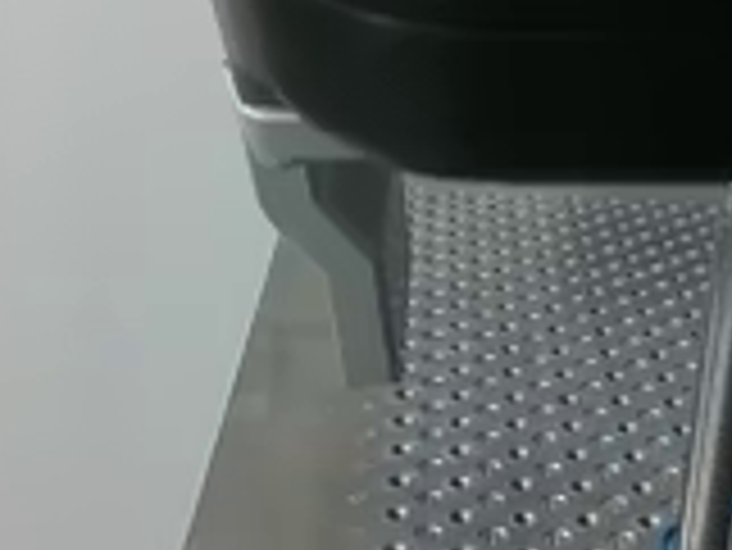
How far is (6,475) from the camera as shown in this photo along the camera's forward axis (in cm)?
142.5

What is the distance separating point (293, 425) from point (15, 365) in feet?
3.085

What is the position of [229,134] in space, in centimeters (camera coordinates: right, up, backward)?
(-12.0, 12.6, -126.1)

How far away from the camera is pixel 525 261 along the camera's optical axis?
62.5cm

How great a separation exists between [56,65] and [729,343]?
104.2 cm

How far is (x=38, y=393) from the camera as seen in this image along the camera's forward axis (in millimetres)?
1386

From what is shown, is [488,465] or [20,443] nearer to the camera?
[488,465]

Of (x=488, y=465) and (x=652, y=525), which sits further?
(x=488, y=465)

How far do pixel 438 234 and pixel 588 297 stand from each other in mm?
93

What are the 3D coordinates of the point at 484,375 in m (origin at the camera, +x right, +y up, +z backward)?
(0.044, -0.038, -0.520)

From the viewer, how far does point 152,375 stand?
1374mm

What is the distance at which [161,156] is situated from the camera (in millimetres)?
1275

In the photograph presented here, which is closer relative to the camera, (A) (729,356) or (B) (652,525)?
(A) (729,356)

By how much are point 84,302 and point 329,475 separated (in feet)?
3.025

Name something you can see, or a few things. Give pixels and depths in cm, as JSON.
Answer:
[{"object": "slim metal upright post", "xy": [716, 447], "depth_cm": 28.6}]

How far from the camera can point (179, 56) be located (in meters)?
1.232

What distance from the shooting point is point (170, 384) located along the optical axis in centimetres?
137.7

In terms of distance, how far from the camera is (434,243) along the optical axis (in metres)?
0.642
